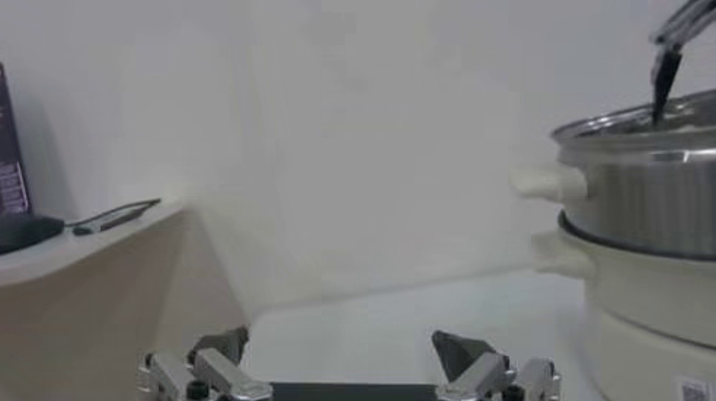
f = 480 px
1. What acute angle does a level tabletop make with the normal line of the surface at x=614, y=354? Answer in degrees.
5 degrees.
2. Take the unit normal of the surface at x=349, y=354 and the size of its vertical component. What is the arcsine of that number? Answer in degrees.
90 degrees.
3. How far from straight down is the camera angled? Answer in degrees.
80 degrees.
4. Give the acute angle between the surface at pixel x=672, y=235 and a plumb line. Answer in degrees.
5 degrees.
